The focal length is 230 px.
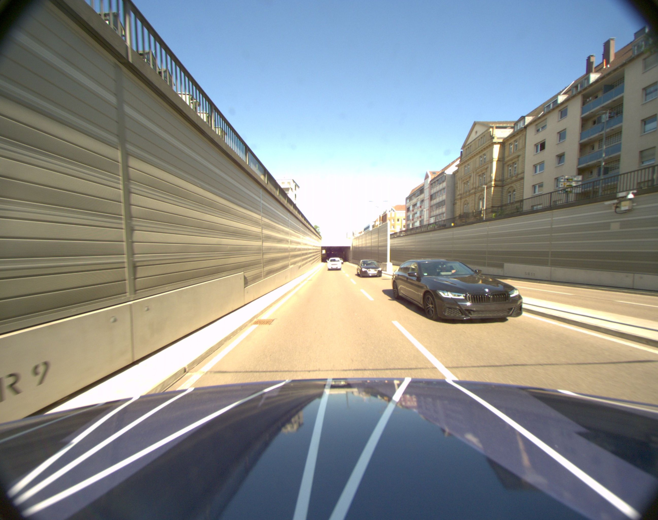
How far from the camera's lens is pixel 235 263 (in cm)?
656

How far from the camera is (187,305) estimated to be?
433cm

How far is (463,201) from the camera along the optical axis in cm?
4781

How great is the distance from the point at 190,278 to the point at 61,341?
7.28 ft

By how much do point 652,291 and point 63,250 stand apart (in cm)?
1858

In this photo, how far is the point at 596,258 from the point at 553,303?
313 inches

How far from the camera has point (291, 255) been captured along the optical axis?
15745 mm

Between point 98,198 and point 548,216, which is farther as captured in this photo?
point 548,216

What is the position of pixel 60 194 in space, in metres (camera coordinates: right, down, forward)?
(-2.76, -0.69, 2.36)

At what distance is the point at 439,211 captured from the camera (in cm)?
5783

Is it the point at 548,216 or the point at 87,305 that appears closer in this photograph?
the point at 87,305

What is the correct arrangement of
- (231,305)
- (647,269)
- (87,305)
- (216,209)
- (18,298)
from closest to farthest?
(18,298) < (87,305) < (216,209) < (231,305) < (647,269)

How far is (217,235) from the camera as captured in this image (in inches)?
220

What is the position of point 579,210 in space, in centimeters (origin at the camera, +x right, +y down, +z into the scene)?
(1415, -296, 1310)

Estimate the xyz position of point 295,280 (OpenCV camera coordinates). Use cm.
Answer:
(-255, 129, 1683)

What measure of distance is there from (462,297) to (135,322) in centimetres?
671

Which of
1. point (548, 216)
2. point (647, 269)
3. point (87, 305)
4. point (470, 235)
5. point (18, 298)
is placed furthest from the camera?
point (470, 235)

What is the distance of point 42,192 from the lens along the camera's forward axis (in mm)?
2222

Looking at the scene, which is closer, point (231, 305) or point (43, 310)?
point (43, 310)

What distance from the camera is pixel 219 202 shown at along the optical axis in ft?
18.8

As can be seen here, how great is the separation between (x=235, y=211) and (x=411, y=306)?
5.82 metres

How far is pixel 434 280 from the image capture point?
6629 mm

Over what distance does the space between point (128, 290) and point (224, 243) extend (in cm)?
290
